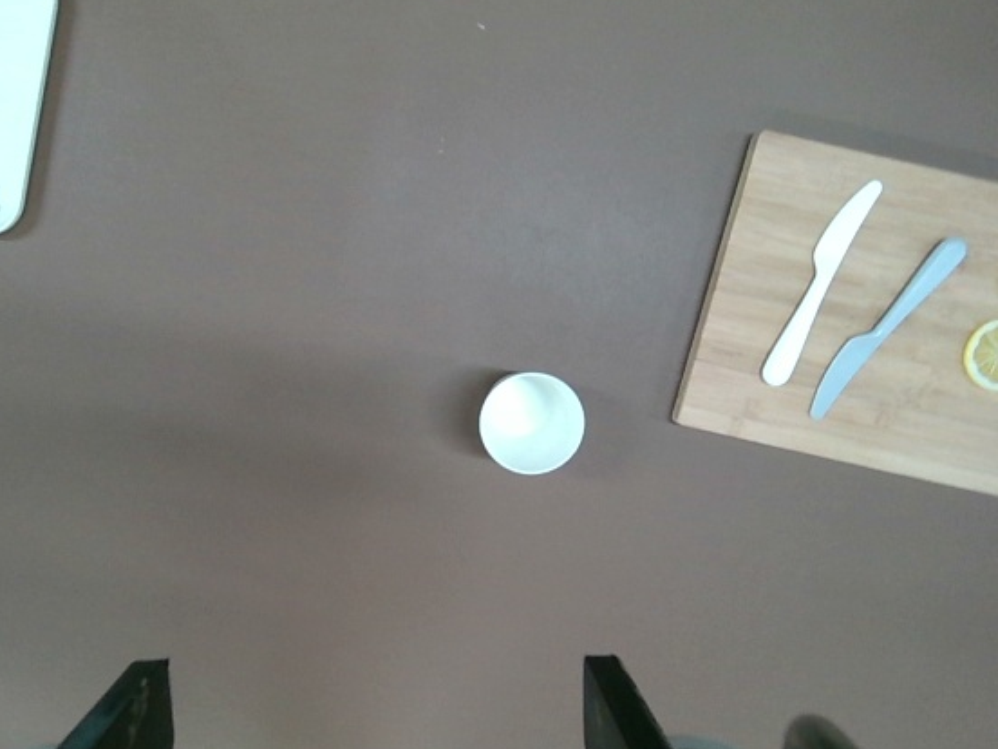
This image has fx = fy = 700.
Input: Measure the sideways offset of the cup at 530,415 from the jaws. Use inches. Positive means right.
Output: 4.0
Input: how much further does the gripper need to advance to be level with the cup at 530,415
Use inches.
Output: 16.1
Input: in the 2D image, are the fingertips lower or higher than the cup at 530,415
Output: lower
